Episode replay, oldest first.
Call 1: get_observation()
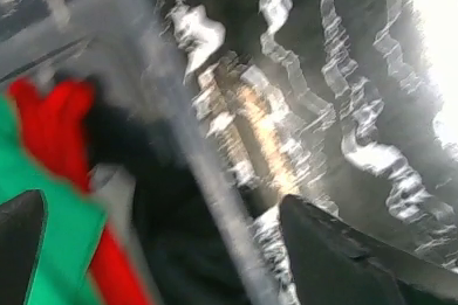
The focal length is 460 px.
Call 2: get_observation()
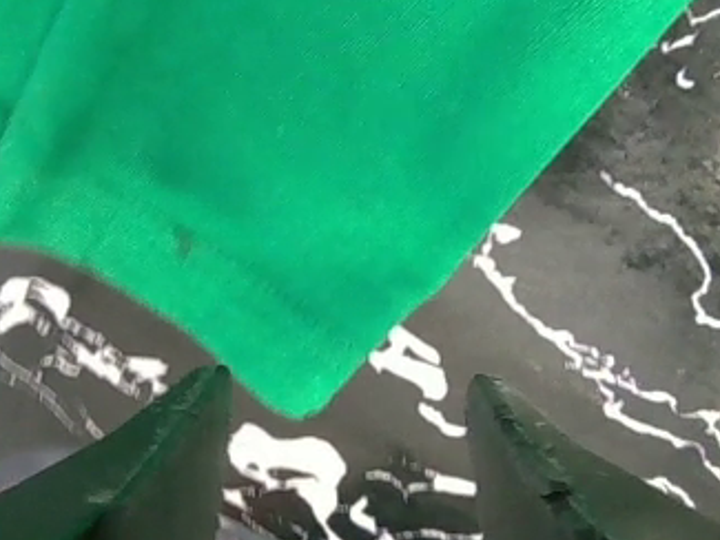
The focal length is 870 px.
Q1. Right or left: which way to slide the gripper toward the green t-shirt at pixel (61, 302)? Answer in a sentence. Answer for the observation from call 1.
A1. I'm going with left.

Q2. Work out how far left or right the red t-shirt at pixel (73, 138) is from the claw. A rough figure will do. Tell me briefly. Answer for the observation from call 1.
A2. For the red t-shirt at pixel (73, 138): 0.06 m left.

